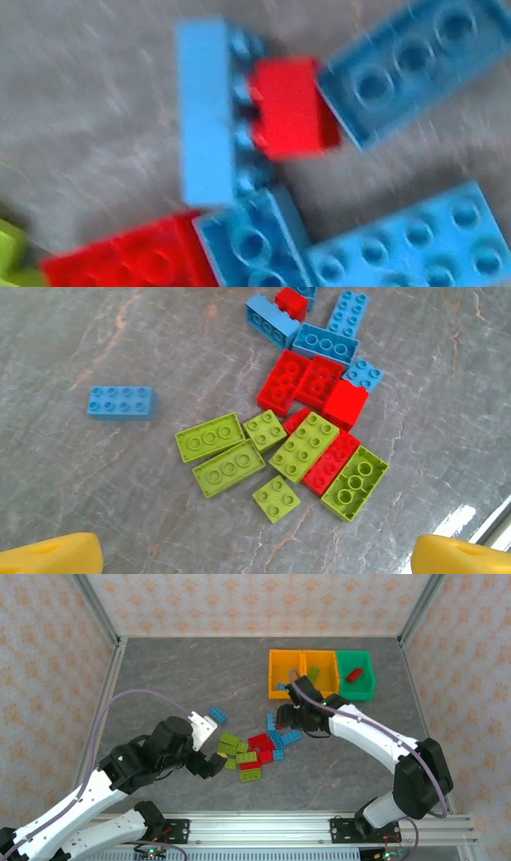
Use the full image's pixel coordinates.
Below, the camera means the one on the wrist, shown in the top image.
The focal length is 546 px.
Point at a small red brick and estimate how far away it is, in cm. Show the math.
Location: (292, 107)
Endpoints: (288, 58), (299, 156)
Span in the image = √((299 − 288)² + (156 − 58)²) = 99 px
Real span ≈ 3.2 cm
Distance from the camera = focal length × real span ÷ span in the image = 546 × 3.2 ÷ 99 = 17.6 cm
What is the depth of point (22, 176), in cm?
24.7
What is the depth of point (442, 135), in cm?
19.6
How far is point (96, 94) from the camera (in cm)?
23.6
